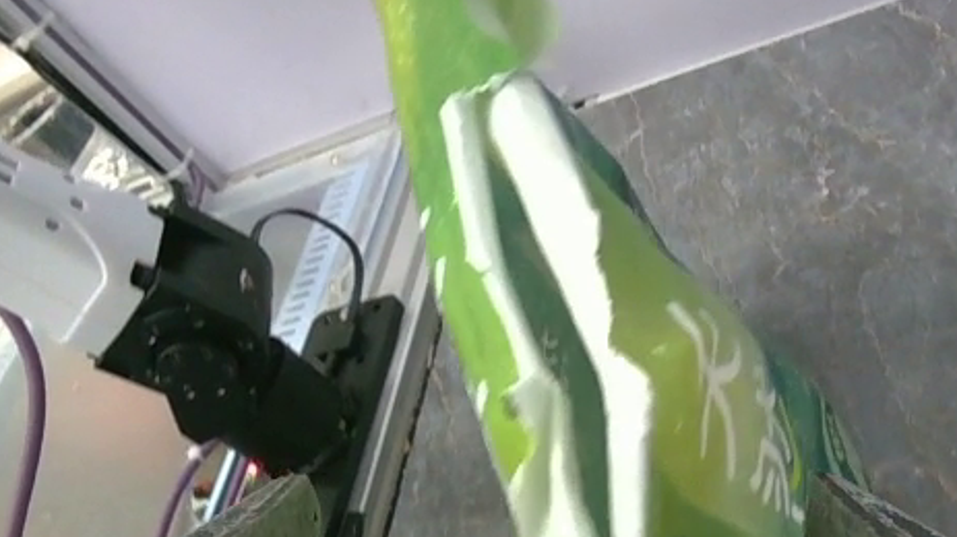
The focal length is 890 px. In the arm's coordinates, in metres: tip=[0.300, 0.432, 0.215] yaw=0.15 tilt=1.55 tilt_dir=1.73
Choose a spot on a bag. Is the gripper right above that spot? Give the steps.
Bag: at (571, 327)
Where the gripper would land: (558, 497)
Gap right in the picture ≈ 0.013 m
Gap up in the picture ≈ 0.013 m
Picture right, in the arm's axes = (cos(yaw), sin(yaw)) = (cos(0.15), sin(0.15)) = (0.989, 0.149)
Picture up, in the arm's axes = (-sin(yaw), cos(yaw)) = (-0.149, 0.989)
Move = gap right * picture right + gap up * picture up = 0.013 * (0.989, 0.149) + 0.013 * (-0.149, 0.989) = (0.011, 0.015) m
Goal = tip + move = (0.300, 0.432) + (0.011, 0.015) = (0.311, 0.447) m
Length of the move = sqrt(0.011^2 + 0.015^2) = 0.019 m
Lined up (within 0.02 m)? 0.019 < 0.02, so yes
